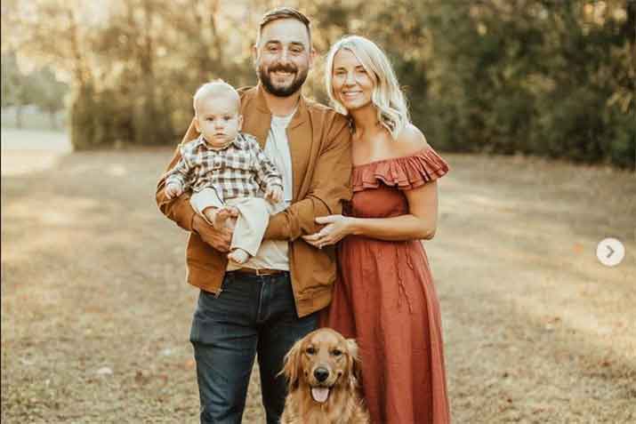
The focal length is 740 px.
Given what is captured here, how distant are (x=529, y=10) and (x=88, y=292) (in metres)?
15.0

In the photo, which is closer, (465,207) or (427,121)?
(465,207)

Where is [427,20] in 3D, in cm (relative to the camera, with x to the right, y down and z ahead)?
(324, -567, 2194)

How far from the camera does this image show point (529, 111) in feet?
65.1

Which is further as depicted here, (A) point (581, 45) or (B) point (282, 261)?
(A) point (581, 45)

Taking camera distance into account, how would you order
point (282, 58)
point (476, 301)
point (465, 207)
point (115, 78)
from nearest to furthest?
1. point (282, 58)
2. point (476, 301)
3. point (465, 207)
4. point (115, 78)

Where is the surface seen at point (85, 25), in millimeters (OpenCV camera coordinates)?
(-9503, -7646, 30312)

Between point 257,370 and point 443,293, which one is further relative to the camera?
point 443,293

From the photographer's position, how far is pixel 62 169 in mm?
25000

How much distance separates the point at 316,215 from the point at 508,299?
528cm

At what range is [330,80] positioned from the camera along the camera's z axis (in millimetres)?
3557

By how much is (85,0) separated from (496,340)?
27855 millimetres

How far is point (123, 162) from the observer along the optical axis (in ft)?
86.6

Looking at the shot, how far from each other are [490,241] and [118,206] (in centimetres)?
885

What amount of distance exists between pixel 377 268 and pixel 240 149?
865 mm

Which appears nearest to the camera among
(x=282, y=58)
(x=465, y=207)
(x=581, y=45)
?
(x=282, y=58)

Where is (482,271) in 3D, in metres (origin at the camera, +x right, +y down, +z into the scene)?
(2.06, 0.75, 9.29)

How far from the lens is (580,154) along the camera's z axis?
18.0m

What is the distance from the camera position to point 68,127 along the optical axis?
102ft

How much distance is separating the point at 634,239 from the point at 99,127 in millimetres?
25919

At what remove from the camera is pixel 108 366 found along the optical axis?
6387 mm

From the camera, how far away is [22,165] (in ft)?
68.1

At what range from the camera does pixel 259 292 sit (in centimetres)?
346
